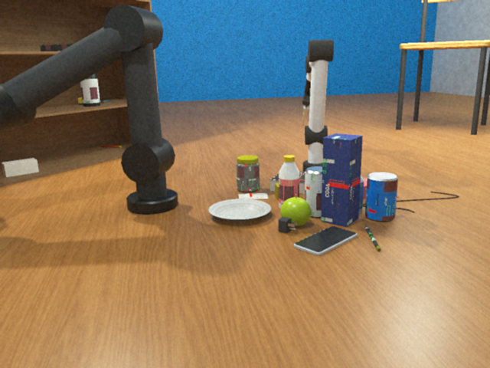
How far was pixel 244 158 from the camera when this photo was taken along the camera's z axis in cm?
133.4

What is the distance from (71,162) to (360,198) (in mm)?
1205

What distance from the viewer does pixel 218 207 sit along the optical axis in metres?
1.173

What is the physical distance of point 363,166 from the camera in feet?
5.356

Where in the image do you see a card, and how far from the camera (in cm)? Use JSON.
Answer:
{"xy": [253, 196], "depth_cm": 130.2}

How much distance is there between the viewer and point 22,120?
1.047 meters

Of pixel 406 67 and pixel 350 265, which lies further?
pixel 406 67

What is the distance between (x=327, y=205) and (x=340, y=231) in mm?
86

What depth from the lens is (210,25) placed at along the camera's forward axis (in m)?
4.414

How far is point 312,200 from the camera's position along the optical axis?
1.105m

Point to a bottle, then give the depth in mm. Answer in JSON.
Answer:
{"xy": [288, 180], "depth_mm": 1157}

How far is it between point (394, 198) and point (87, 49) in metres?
0.827

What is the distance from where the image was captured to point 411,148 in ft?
6.365

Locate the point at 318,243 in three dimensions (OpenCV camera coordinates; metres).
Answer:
(0.158, 0.129, 0.943)

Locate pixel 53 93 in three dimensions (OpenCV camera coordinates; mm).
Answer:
(-460, -218, 1044)

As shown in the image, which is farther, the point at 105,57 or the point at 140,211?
the point at 140,211

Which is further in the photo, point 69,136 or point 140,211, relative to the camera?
point 69,136

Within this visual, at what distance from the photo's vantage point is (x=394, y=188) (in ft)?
3.478

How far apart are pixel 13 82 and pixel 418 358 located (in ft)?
3.265
